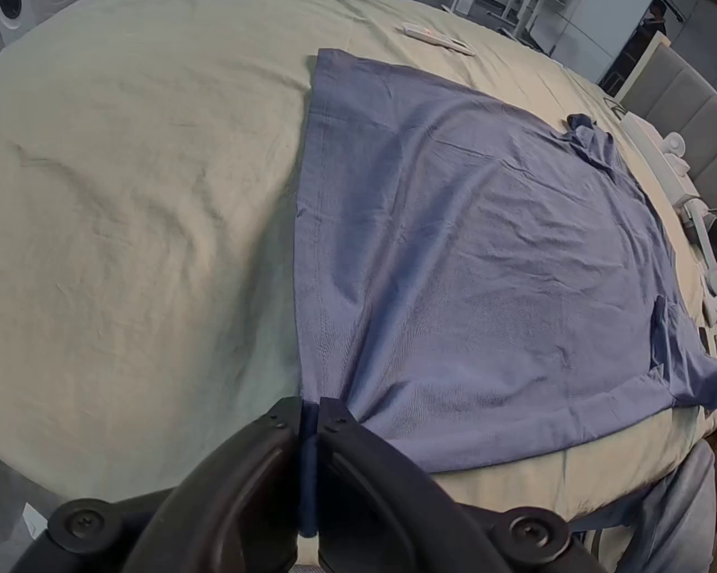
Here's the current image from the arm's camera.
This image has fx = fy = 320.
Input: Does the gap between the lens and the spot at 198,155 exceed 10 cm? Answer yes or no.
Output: yes
